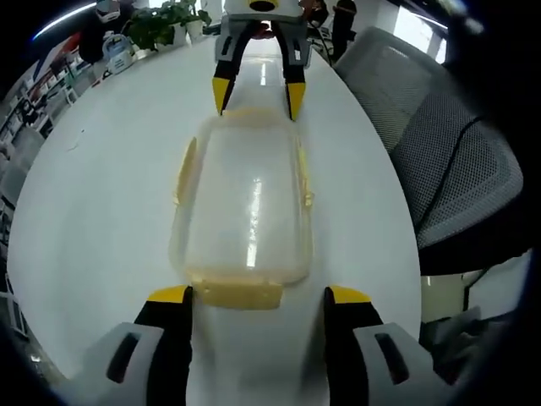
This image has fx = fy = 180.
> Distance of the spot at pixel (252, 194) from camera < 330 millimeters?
Yes
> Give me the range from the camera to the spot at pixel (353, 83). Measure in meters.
0.291
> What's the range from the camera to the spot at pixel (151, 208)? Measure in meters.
0.145
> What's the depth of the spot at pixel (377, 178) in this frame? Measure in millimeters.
168
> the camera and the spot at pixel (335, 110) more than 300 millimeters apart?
No
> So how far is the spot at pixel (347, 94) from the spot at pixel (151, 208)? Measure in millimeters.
340
